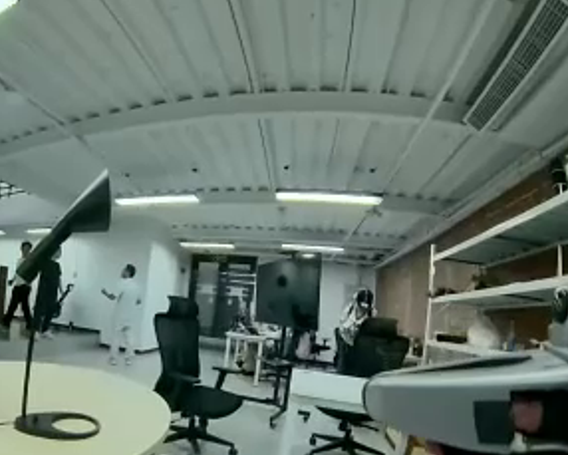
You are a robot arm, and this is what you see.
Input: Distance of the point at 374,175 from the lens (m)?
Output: 4.12
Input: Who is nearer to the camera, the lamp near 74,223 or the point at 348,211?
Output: lamp near 74,223
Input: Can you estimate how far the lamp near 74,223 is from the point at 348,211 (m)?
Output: 4.99
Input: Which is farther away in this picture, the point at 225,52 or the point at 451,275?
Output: point at 451,275
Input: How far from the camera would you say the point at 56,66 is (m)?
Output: 2.01
